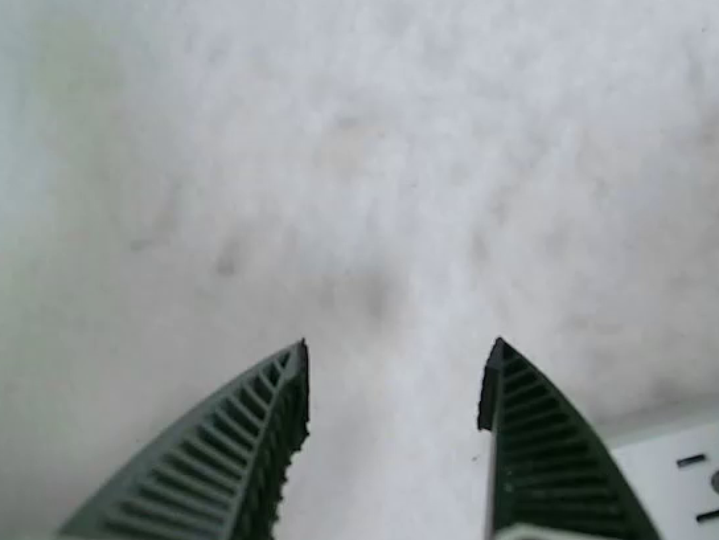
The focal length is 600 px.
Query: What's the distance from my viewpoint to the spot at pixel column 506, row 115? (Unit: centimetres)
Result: 14.6 cm
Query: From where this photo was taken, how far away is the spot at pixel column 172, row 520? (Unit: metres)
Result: 0.082 m
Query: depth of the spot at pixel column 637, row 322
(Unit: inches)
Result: 5.7 in
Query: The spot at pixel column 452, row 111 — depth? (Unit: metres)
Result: 0.147 m
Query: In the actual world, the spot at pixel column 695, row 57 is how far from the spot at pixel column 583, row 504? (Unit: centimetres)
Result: 11.1 cm
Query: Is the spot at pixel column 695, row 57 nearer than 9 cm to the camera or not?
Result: No
